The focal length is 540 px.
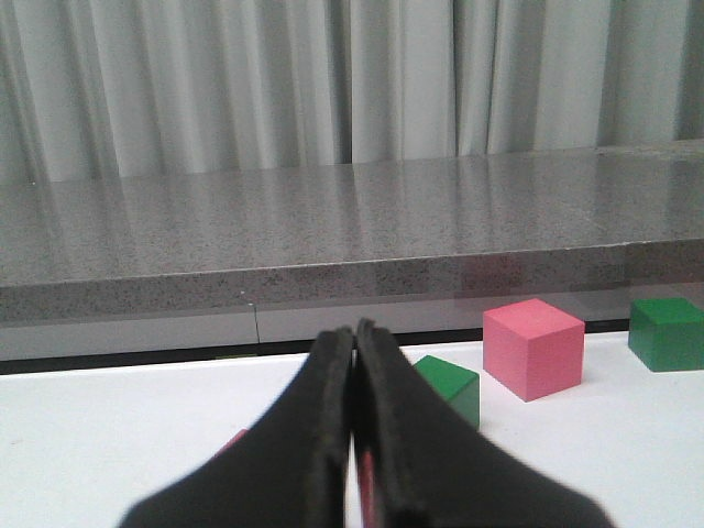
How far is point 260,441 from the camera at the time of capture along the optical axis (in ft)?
0.232

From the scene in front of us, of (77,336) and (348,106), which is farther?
(348,106)

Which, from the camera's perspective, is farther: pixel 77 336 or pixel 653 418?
pixel 77 336

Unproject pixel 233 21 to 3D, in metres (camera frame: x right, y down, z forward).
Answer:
(-0.234, -0.434, 1.076)

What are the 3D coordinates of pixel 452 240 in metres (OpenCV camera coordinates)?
(0.106, -0.002, 0.572)

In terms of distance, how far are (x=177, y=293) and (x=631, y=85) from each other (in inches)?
39.82

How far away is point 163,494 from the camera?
0.191ft

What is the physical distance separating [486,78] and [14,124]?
38.27 inches

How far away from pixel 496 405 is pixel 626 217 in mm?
291

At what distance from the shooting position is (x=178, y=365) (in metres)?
0.554

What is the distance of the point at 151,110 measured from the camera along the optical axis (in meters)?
1.144

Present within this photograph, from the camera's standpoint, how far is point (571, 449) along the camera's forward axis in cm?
39.9

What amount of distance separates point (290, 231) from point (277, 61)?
578mm

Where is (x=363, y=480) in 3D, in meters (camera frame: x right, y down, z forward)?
(0.002, 0.051, 0.117)

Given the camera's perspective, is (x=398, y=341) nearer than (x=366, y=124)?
Yes

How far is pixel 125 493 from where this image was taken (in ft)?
1.281

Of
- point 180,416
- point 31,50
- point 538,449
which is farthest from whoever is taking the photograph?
point 31,50

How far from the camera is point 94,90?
1123 millimetres

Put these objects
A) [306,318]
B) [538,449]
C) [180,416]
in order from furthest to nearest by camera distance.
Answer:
[306,318] → [180,416] → [538,449]

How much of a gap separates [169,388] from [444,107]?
0.795 m

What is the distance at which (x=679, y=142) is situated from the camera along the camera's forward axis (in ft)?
3.490

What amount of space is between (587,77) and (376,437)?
1.166 meters

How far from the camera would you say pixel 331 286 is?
53.5 centimetres
